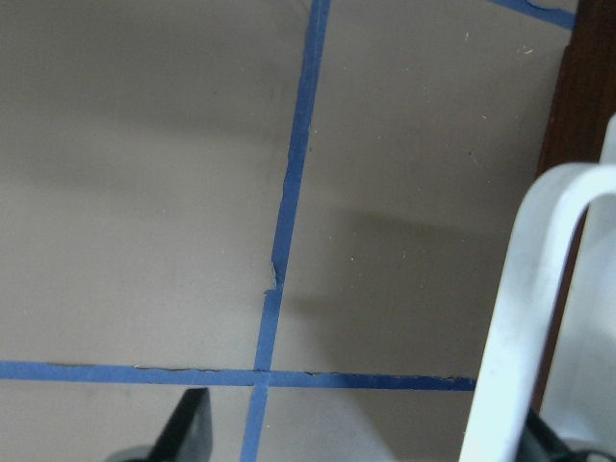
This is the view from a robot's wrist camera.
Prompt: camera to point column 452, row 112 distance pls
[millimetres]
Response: 266

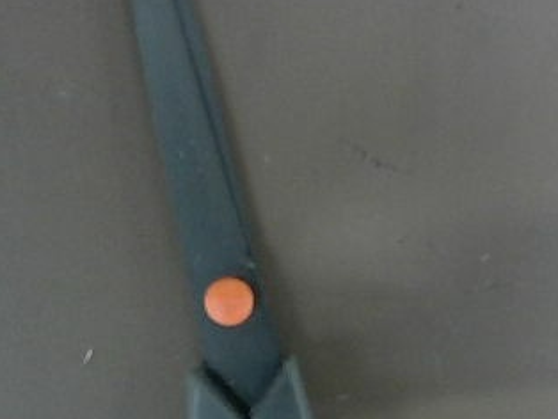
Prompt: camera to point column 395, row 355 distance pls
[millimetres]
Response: 176

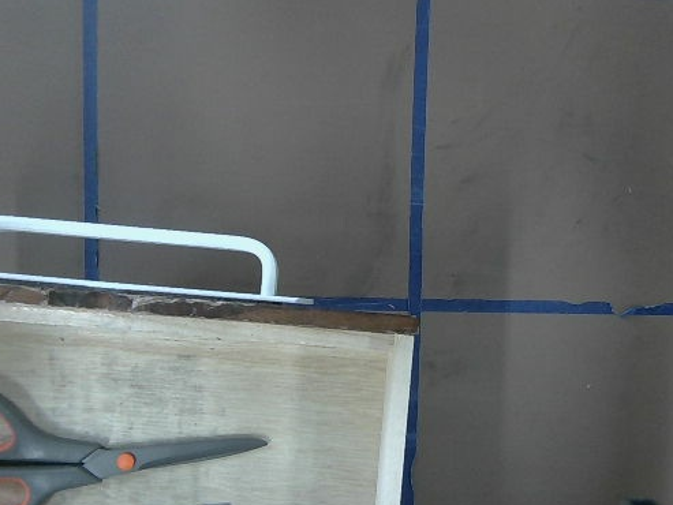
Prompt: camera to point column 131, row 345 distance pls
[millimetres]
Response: 370

